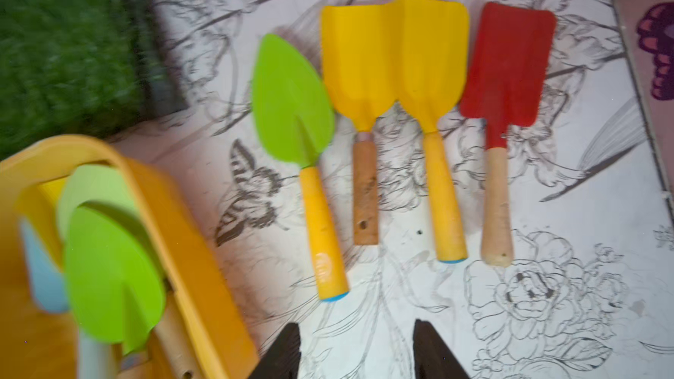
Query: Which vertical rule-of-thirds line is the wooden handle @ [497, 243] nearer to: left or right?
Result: right
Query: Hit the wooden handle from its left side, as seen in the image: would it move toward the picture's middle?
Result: no
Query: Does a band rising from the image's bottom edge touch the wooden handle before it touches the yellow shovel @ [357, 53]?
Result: yes
